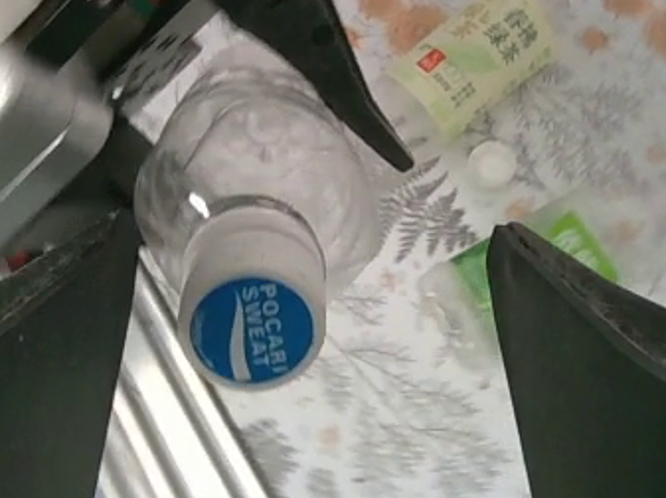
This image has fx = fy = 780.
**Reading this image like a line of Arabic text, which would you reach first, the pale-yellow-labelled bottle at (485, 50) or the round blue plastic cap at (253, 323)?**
the pale-yellow-labelled bottle

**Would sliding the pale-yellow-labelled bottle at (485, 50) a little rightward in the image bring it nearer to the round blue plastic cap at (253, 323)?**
no

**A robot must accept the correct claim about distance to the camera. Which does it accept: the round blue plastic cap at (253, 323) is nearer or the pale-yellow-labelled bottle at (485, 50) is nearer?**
the round blue plastic cap is nearer

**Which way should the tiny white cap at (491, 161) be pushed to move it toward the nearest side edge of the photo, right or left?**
right

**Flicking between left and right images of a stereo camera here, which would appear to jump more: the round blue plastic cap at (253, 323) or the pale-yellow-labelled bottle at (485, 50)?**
the round blue plastic cap

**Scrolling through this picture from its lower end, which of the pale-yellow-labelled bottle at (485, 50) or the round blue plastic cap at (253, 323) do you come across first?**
the round blue plastic cap

